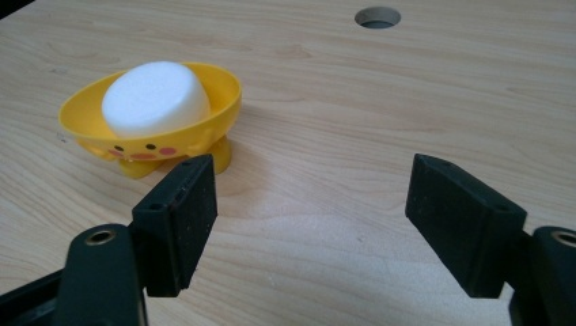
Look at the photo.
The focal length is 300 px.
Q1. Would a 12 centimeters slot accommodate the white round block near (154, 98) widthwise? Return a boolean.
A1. True

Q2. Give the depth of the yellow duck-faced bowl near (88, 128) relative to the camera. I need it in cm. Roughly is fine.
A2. Depth: 21 centimeters.

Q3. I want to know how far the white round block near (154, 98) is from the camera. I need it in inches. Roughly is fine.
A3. Looks like 7 inches.

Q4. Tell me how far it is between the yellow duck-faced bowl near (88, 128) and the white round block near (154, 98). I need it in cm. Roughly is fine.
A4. Somewhere around 6 centimeters.

